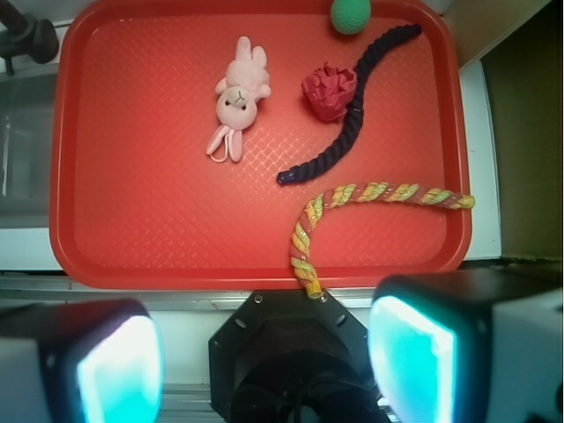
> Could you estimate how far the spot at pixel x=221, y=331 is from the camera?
26.7 centimeters.
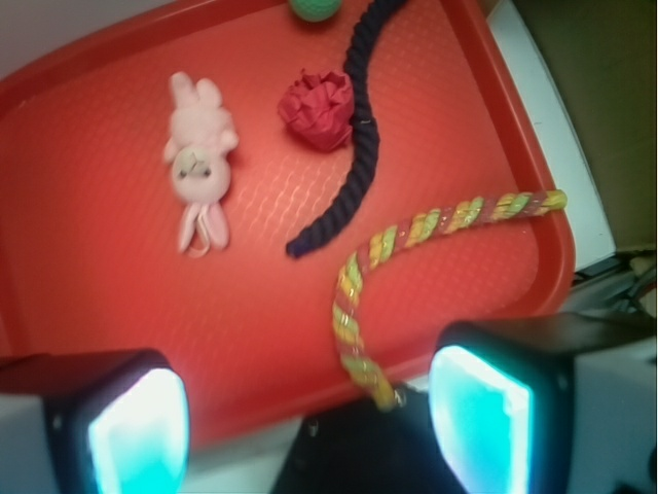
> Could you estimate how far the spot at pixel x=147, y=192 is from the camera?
24.0 centimeters.
